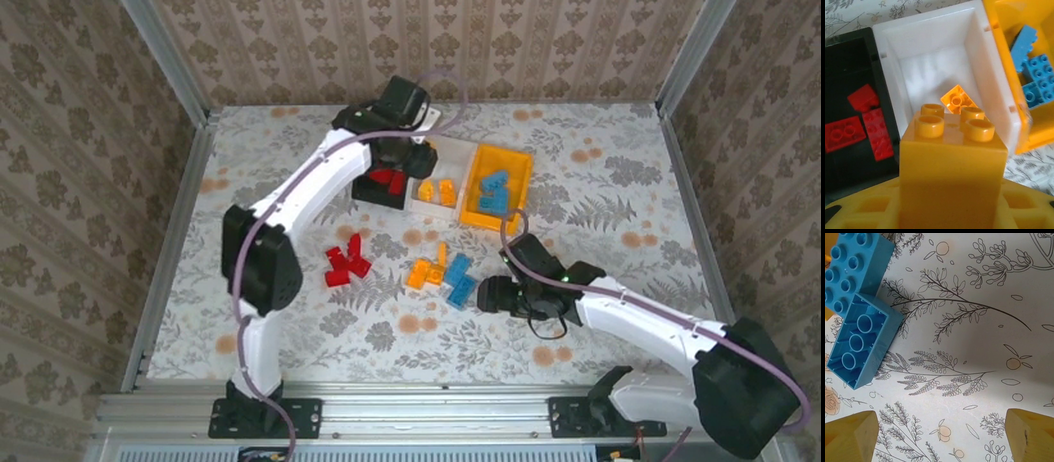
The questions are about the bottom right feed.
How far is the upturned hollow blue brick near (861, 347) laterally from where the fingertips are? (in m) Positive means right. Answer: -0.058
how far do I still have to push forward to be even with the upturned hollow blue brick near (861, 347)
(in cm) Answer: 5.4
